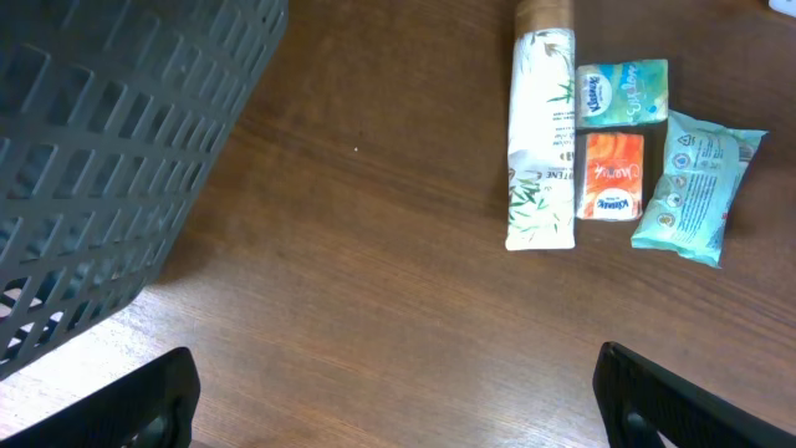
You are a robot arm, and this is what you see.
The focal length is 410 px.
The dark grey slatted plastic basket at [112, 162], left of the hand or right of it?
Left

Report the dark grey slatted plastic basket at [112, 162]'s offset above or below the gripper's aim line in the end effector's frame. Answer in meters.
Up 0.005 m

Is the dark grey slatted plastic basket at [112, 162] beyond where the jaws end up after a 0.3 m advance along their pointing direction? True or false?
False

